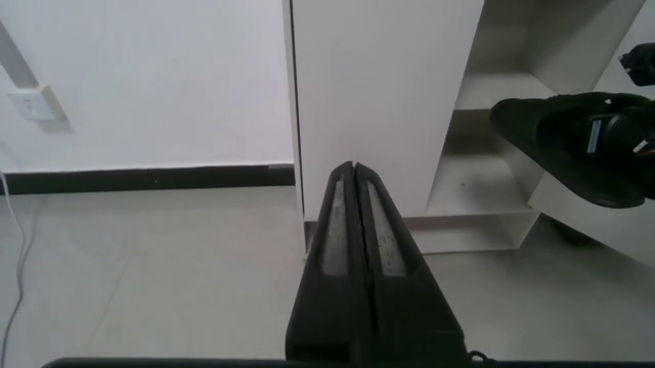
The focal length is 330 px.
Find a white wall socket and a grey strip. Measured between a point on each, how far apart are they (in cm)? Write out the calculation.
White wall socket: pixel (35, 100), depth ≈ 61.7 cm
Grey strip: pixel (18, 78), depth ≈ 60.0 cm
Difference across the image ≈ 3.9 cm
Depth difference = 61.7 - 60.0 = 1.7 cm
Total distance = √(difference across the image² + depth difference²) = √(3.9² + 1.7²) = 4.3 cm
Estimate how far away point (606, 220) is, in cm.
50.8
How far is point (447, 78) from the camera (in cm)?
42.5
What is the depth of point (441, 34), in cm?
38.7
